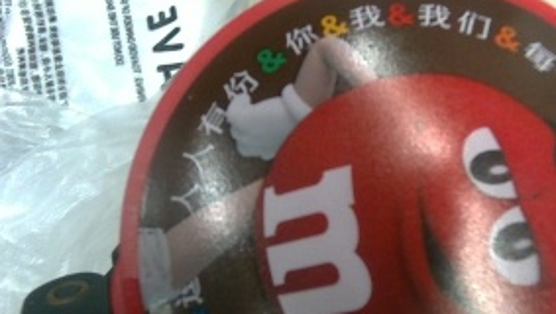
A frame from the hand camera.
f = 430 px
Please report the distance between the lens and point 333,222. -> 59 millimetres
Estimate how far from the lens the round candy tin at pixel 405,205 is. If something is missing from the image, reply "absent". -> 58 millimetres
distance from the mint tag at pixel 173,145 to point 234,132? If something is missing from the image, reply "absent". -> absent
